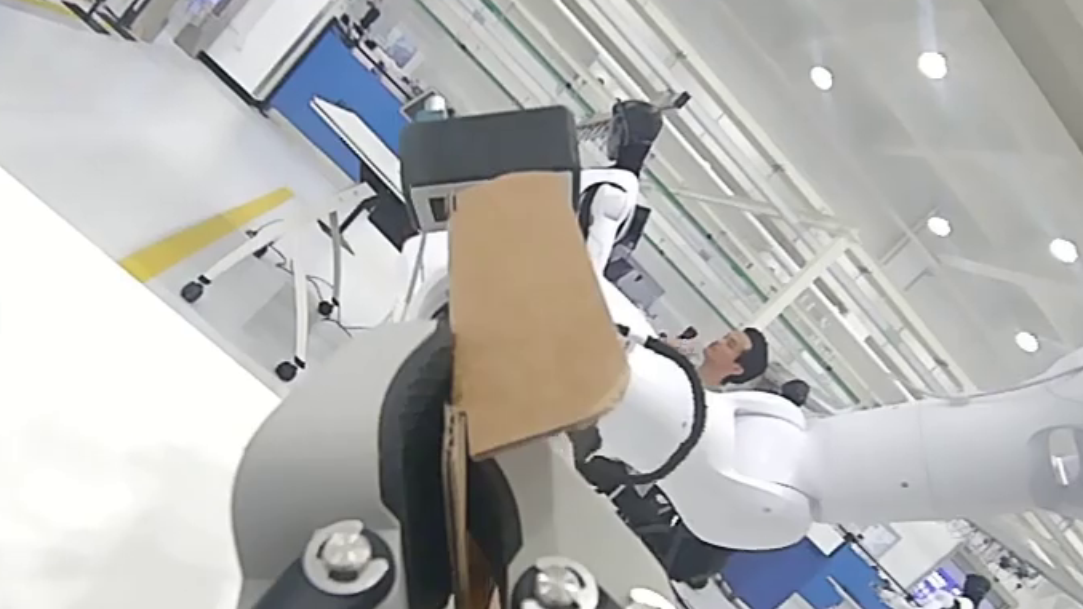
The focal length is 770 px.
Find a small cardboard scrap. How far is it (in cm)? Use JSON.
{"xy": [539, 365], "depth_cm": 11.3}
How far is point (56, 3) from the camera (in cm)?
391.4
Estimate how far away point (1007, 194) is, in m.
5.286
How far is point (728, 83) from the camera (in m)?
5.727
